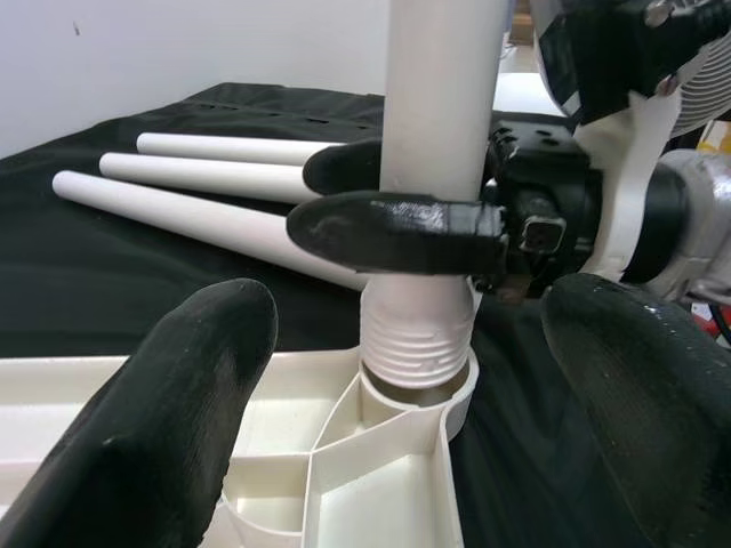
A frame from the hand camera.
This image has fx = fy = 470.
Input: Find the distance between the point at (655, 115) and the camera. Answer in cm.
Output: 12.6
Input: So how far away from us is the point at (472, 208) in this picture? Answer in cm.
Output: 13.5
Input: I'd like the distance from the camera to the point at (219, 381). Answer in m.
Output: 0.070
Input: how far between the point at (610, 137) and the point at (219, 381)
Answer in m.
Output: 0.131
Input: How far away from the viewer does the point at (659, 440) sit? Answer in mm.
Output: 66
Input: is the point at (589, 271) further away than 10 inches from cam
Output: no
